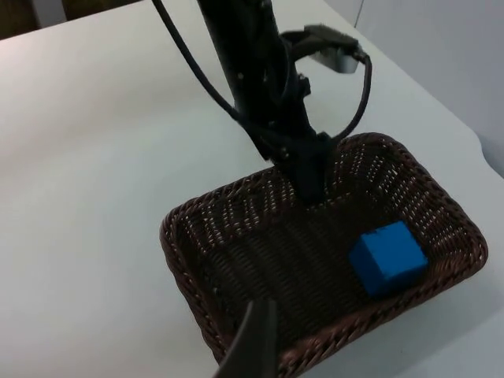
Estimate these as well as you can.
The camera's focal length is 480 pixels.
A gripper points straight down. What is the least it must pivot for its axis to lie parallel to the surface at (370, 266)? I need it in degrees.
2°
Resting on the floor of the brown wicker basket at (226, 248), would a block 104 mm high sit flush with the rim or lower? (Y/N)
N
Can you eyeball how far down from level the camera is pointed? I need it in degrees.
53°
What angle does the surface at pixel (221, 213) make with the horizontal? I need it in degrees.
72°
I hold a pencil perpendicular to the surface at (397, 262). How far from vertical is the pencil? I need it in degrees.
4°
